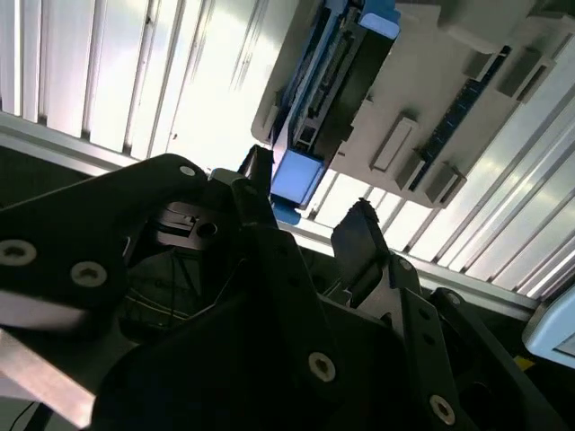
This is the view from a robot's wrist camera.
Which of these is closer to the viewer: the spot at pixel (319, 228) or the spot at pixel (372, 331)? the spot at pixel (372, 331)
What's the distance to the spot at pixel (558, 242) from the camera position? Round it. about 40 cm
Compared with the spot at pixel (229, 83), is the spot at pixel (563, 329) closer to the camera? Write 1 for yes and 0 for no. 0
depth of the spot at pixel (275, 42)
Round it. about 29 cm
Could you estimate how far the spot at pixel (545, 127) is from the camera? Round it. about 33 cm
